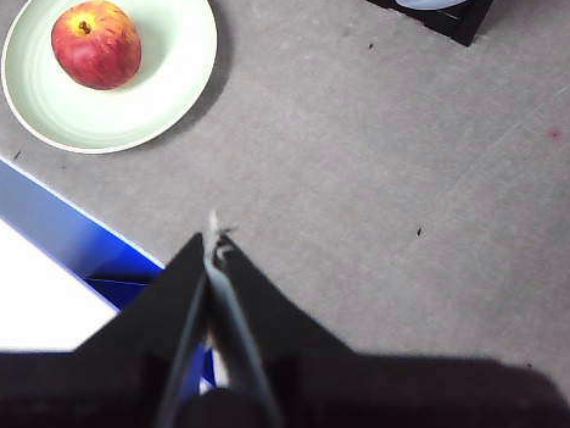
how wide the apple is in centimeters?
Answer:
6.8
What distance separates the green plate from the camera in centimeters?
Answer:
49.2
